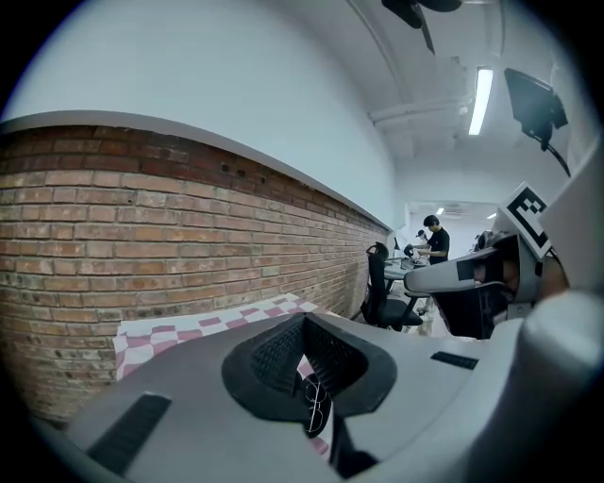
The z-distance from the camera to the point at column 340, row 204 is 1208 mm.
Comparing the point at column 311, row 372 and the point at column 259, row 248, the more distant object is the point at column 259, row 248.
The depth gap between the point at column 226, row 230 and the farther point at column 373, row 324 is 622 mm.
Of the point at column 298, row 140 and the point at column 431, row 197, the one nearer the lens is the point at column 298, row 140.
The actual distance between the point at column 259, row 248 and the point at column 311, row 372 is close to 548 mm.
As the crow flies, the point at column 298, row 140 to the point at column 373, row 324 is 1574 mm.
